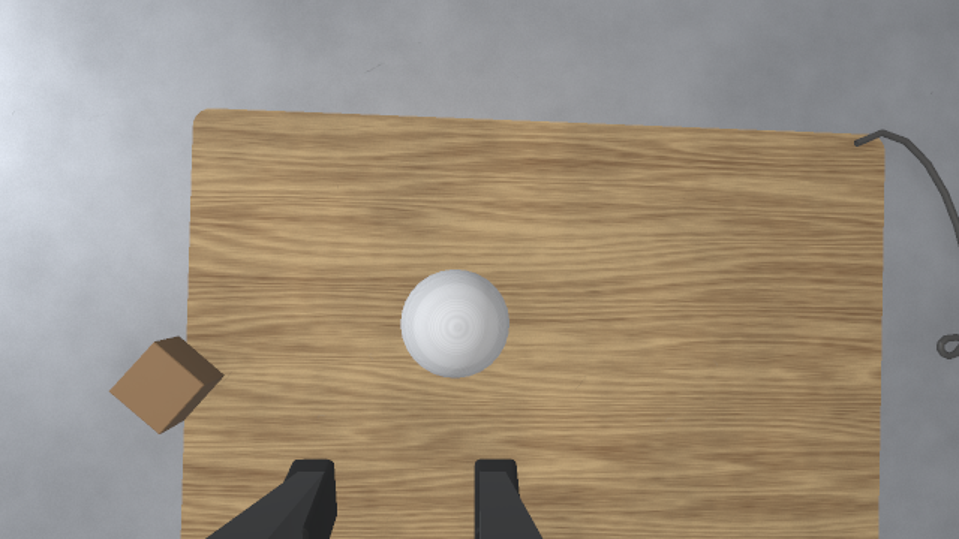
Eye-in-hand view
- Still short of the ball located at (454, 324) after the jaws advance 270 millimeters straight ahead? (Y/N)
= N
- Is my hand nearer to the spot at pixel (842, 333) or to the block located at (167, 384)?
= block located at (167, 384)
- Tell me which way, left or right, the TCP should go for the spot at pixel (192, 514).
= left
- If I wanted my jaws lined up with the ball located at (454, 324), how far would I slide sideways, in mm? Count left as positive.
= -8
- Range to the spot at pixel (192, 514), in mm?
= 309
